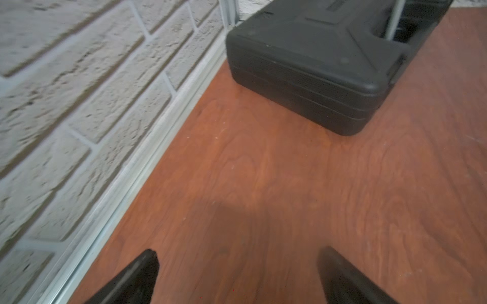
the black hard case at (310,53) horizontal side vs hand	Right.
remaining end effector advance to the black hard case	12.8 cm.
